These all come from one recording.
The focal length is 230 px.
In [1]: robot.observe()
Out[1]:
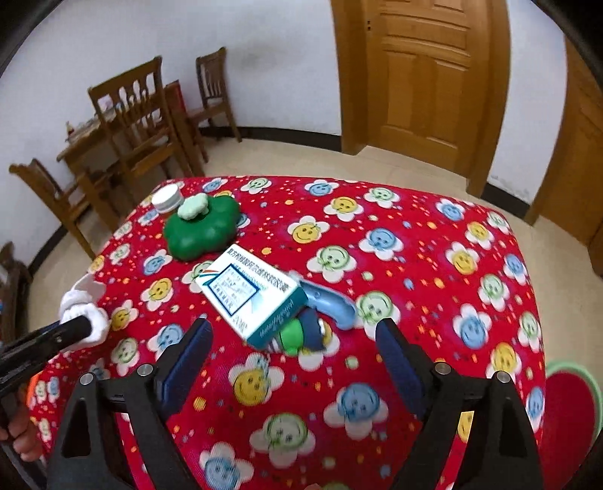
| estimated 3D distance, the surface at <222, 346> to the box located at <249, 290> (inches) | 2.1 |
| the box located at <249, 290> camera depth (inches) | 6.1 |
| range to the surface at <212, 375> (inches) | 5.8 |
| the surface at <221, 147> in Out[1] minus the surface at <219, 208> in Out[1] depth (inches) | 63.5 |
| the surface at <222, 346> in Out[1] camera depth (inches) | 6.4 |
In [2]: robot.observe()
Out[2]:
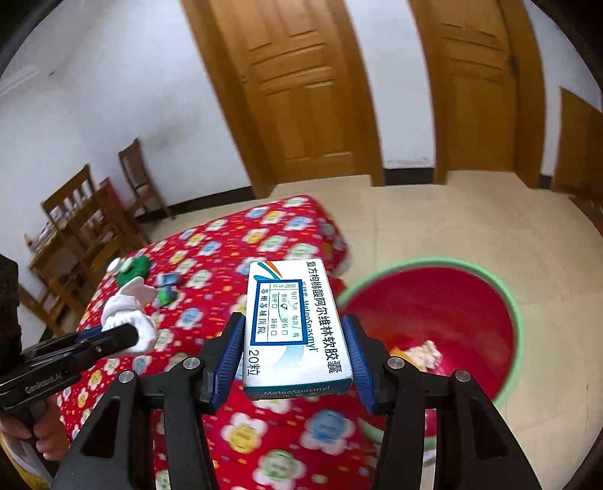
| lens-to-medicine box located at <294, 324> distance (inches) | 4.4 |
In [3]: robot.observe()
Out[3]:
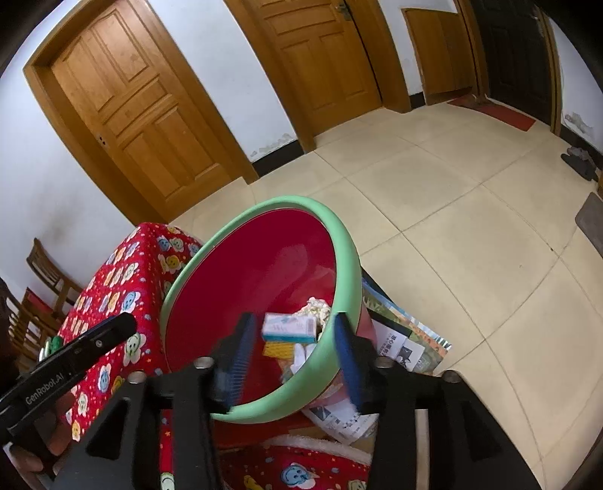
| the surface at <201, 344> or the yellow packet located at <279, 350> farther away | yellow packet located at <279, 350> |
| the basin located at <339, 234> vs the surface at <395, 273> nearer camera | basin located at <339, 234> |
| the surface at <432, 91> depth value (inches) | 51.8 |
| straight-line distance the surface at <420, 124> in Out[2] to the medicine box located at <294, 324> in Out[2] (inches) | 58.5 |
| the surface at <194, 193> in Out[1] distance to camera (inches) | 12.4 |
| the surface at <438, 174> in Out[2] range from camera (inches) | 50.1 |
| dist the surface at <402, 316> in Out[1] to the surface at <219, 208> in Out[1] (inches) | 8.1 |
